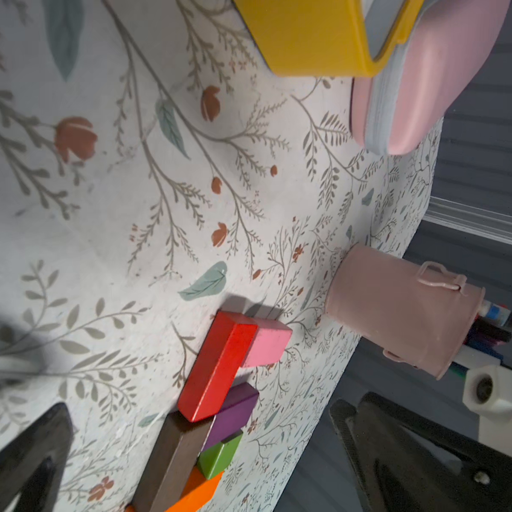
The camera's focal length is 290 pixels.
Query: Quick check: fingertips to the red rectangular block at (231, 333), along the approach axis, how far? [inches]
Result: About 2.4 inches
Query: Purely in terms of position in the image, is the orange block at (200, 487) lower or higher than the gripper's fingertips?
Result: Lower
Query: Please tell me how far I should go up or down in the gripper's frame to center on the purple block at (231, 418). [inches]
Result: 4.0 inches down
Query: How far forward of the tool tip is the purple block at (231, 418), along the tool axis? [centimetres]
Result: About 7.1 centimetres
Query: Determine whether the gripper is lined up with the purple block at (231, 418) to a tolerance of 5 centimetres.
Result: No
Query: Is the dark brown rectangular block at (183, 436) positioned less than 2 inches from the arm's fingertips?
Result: No
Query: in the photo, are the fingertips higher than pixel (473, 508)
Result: Yes
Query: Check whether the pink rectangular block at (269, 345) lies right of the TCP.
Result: Yes
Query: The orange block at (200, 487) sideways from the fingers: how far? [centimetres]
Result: 1.1 centimetres left
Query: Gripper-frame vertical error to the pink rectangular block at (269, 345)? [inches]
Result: 2.1 inches down
